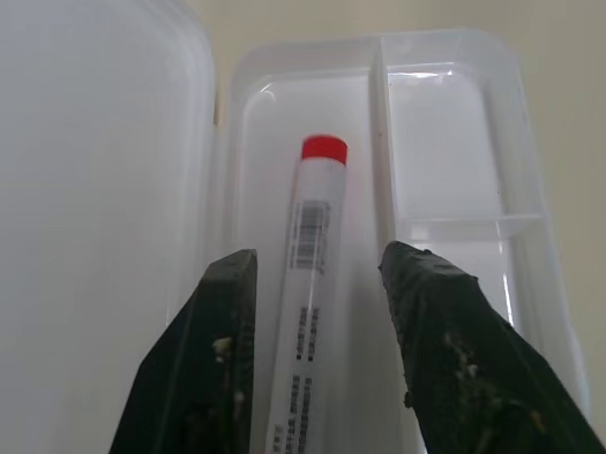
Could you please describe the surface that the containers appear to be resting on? They appear to be resting on a plain, pale beige surface.
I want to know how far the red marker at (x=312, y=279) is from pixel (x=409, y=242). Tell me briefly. The distance of the red marker at (x=312, y=279) from pixel (x=409, y=242) is about 1.2 inches.
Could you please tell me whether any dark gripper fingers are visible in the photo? Yes, they are visible.
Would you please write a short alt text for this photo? Two dark gripper fingers reach toward a white, red-ended stick-shaped object in a divided white tray.
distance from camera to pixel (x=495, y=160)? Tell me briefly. In this image, the depth of pixel (x=495, y=160) is roughly 5.3 inches.
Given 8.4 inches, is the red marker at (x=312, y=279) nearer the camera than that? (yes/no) Yes.
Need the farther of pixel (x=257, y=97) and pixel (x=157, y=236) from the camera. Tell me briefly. Comparing pixel (x=257, y=97) with pixel (x=157, y=236), the object at greater depth is pixel (x=257, y=97).
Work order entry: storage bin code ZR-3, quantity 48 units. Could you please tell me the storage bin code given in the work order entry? The storage bin code is ZR-3.
